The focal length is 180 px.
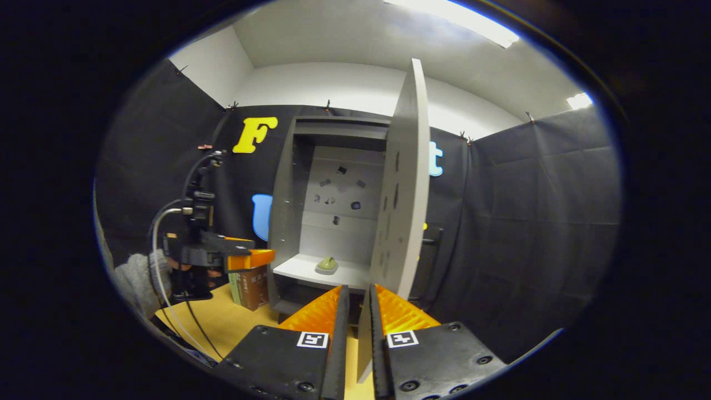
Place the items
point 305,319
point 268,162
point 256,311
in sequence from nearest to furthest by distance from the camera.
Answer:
1. point 305,319
2. point 256,311
3. point 268,162

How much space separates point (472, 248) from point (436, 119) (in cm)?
107.1

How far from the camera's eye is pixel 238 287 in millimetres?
563

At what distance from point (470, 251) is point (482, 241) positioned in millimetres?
109

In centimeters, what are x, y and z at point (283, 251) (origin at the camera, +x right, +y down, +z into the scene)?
(-27.1, 19.8, 60.3)

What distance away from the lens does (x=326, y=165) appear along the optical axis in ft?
2.535

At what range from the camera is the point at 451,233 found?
3.407 ft

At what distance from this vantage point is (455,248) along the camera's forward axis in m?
1.029

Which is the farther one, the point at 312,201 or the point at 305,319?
the point at 312,201

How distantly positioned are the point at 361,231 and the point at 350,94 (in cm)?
97.3

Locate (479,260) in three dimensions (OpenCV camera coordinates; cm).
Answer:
(73.4, 38.2, 83.1)

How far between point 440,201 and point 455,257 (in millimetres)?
435

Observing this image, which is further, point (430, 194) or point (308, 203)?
point (430, 194)

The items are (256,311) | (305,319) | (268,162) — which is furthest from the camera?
(268,162)

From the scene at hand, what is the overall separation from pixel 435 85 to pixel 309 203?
4.823 ft

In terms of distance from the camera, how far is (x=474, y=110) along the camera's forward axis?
3.512 ft

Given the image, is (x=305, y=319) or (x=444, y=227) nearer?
(x=305, y=319)

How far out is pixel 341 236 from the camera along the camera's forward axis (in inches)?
30.35

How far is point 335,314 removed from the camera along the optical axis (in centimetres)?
9.3

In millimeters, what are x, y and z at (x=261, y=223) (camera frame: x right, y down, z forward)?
(-438, 98, 739)

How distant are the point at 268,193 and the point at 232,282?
0.508 metres

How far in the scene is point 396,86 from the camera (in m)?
0.988

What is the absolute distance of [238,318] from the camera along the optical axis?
1.574 feet
